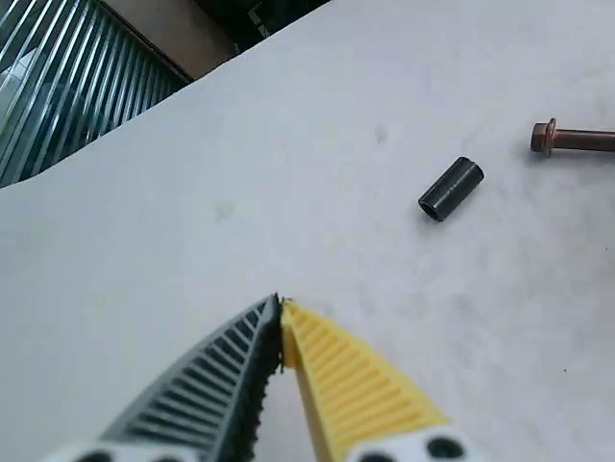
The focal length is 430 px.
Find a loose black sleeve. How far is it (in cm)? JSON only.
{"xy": [452, 188], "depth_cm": 25.0}
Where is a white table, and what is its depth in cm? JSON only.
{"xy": [191, 172], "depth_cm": 44.1}
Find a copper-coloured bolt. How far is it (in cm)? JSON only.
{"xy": [561, 140], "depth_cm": 23.9}
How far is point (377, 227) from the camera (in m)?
0.285
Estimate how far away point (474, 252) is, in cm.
24.2
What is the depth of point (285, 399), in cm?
24.9
